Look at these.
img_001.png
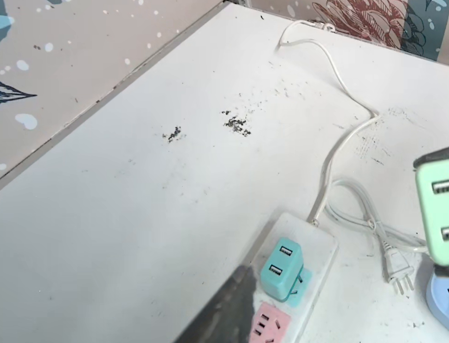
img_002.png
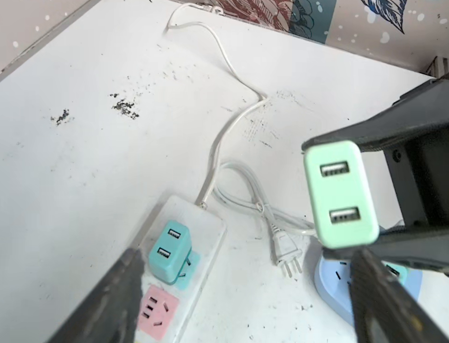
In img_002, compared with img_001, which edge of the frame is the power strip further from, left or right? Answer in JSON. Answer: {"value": "right"}
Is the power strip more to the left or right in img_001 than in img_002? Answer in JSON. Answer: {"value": "right"}
